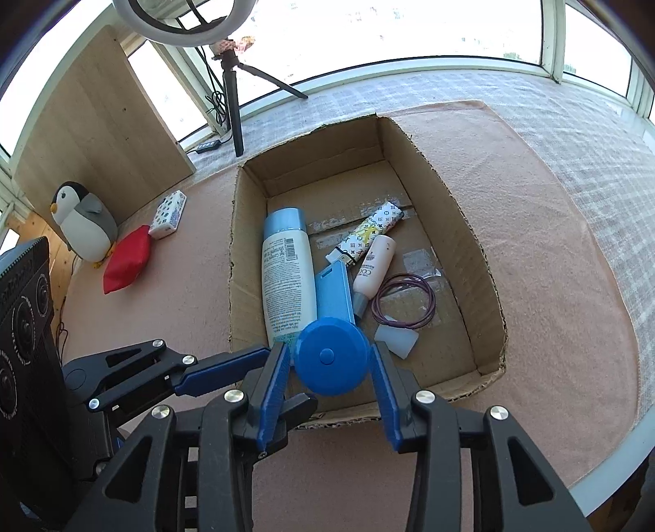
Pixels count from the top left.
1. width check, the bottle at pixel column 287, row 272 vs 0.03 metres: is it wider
yes
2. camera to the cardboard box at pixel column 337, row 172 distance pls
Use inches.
Approximately 10.8 inches.
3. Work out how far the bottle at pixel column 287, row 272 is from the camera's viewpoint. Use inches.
Depth: 8.0 inches.
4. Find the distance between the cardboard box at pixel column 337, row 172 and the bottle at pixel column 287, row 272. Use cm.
Approximately 14.5 centimetres.
